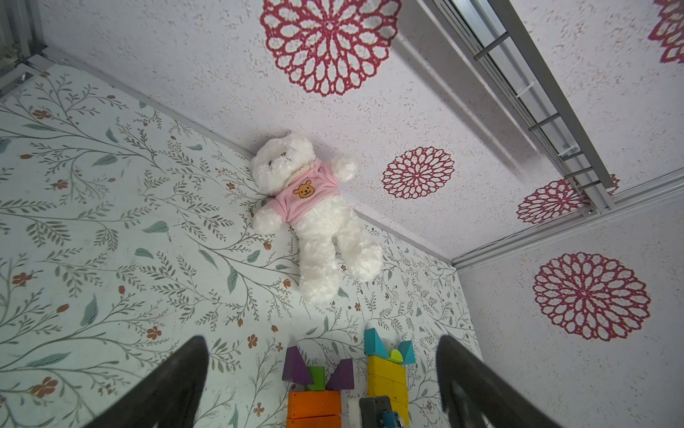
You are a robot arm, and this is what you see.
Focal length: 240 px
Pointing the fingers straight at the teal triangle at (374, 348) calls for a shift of 9.1 centimeters right and 32.8 centimeters down.
